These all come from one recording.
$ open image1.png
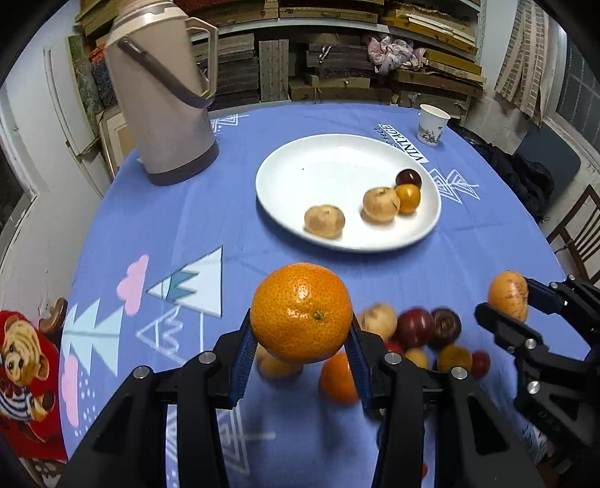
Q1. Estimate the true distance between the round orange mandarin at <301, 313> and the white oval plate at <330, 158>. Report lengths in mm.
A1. 342 mm

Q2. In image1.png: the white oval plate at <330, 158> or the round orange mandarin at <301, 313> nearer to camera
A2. the round orange mandarin

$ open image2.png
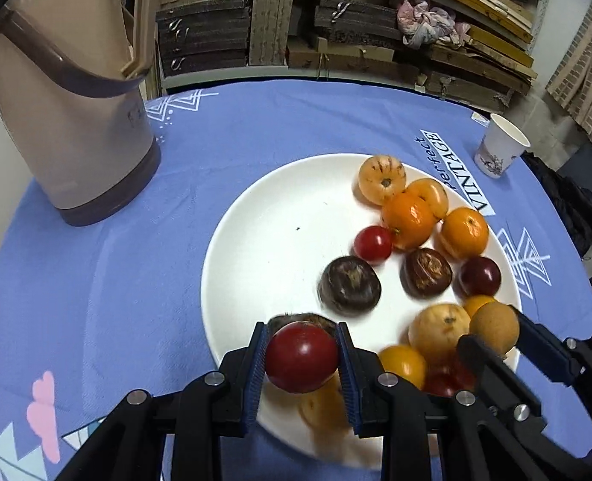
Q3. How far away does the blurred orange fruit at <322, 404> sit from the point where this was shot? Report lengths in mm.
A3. 120 mm

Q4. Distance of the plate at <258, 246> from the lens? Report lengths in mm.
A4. 204 mm

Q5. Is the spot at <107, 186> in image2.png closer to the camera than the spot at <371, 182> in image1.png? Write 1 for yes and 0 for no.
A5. 1

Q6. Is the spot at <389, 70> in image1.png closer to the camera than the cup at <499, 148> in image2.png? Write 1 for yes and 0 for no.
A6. 0

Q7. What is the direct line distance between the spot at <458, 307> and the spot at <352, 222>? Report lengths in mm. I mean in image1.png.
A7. 169 mm

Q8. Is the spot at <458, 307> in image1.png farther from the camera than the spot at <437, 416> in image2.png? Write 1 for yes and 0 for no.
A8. 1

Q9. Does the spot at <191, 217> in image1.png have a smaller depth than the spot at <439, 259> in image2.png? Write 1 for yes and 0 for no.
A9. 0

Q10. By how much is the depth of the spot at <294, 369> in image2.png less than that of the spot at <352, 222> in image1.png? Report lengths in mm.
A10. 190 mm

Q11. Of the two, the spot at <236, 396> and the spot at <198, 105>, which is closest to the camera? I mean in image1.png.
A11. the spot at <236, 396>

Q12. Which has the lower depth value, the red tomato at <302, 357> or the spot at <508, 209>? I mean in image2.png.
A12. the red tomato at <302, 357>

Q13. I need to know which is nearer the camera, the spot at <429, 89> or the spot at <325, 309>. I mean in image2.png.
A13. the spot at <325, 309>

